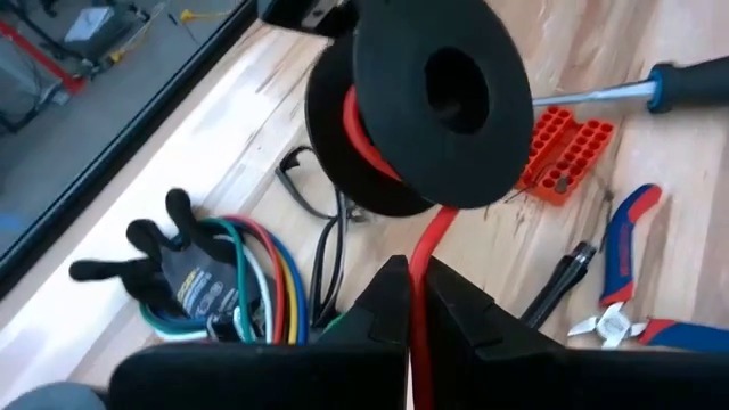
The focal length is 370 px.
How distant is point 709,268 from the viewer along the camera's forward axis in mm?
196

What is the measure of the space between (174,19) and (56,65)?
0.878 m

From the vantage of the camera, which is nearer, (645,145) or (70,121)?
(645,145)

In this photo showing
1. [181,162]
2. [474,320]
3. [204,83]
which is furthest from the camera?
[204,83]

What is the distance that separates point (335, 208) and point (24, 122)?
127.13 inches

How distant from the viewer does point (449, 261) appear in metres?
0.240

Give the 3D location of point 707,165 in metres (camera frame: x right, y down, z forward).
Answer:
(0.209, -0.026, 0.224)

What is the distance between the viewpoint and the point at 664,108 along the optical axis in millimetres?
241

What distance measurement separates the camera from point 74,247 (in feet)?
1.167

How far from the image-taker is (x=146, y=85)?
2256 mm

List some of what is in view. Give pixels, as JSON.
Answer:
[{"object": "red cord", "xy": [418, 298]}]

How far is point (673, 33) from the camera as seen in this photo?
28.3 centimetres

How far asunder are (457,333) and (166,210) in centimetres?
31.2

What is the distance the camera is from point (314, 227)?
0.286m

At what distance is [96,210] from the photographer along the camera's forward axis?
0.377 meters

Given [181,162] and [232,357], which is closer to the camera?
[232,357]

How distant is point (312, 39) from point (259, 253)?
0.272m

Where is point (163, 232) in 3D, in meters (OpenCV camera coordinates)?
(-0.167, 0.020, 0.299)
